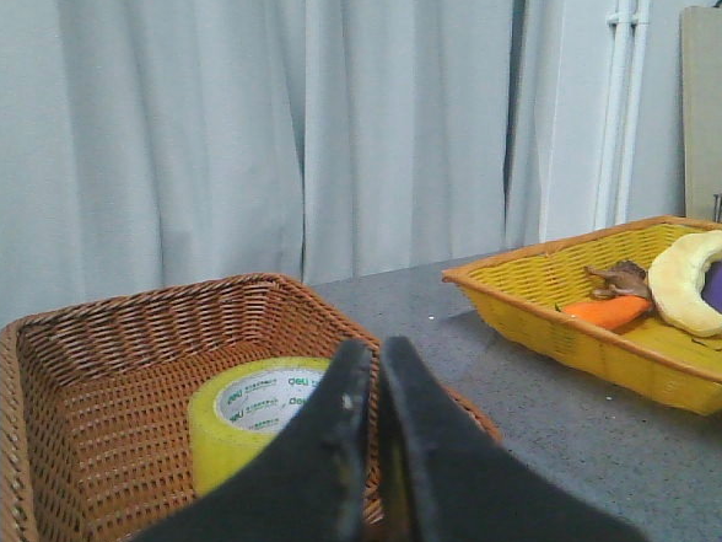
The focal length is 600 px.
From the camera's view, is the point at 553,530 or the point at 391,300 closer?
the point at 553,530

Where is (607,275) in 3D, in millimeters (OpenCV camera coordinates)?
(279, 5, 687)

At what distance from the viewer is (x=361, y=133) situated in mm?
776

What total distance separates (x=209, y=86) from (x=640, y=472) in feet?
1.723

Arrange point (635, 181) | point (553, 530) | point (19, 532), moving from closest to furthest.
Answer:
point (553, 530) < point (19, 532) < point (635, 181)

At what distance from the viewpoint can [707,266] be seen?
623mm

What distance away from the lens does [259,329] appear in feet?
1.901

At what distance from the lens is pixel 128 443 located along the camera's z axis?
1.410ft

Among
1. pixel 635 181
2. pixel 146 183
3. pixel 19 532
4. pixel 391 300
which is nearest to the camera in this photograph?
pixel 19 532

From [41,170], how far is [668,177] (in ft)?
3.156

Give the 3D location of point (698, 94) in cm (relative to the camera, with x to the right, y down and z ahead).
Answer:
(54.6, -28.6, 96.7)

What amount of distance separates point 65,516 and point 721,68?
1090mm

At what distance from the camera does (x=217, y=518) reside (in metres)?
0.055

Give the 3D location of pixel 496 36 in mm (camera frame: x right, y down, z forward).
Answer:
(186, -322, 817)

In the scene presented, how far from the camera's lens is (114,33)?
1.949ft

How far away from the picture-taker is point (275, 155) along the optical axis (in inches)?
26.91

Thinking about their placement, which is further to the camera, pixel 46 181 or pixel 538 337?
pixel 46 181

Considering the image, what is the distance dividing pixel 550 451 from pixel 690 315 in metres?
0.264

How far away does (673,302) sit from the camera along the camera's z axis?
61.5 centimetres

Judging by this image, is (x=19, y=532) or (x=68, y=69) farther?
(x=68, y=69)

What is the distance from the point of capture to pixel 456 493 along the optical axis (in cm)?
6.3

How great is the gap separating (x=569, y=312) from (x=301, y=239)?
1.092ft

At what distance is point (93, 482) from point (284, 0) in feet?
1.702
